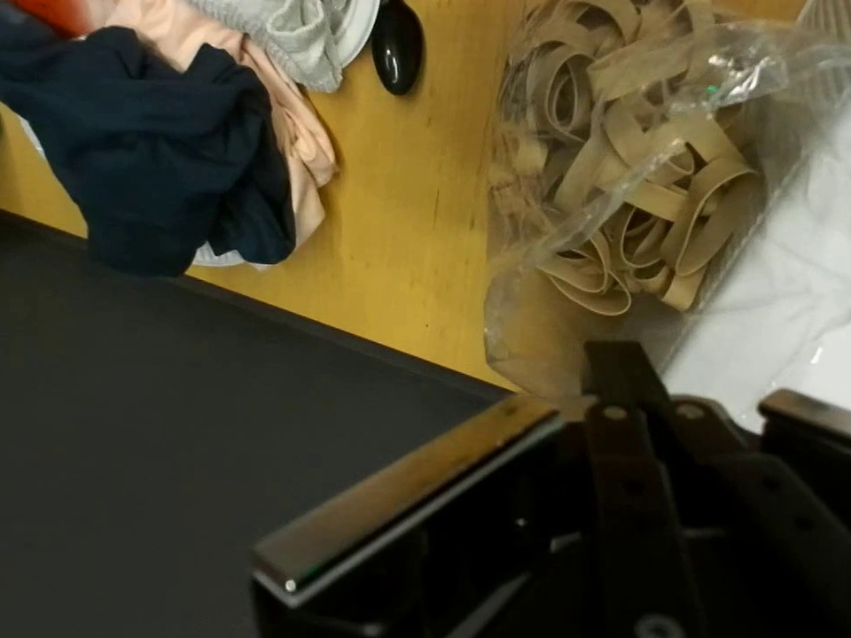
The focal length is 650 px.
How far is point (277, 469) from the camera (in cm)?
53.9
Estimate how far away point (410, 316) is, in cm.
58.9
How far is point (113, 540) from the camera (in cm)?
48.2
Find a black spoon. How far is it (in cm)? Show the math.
Pixel: (397, 32)
Edge pixels: (371, 47), (423, 47)
Span in pixels = 423 − 371 = 52 px
Physical span ≈ 3.4 cm
Distance from the camera = focal length × physical span / span in pixels = 650 × 3.4 / 52 = 42.5 cm
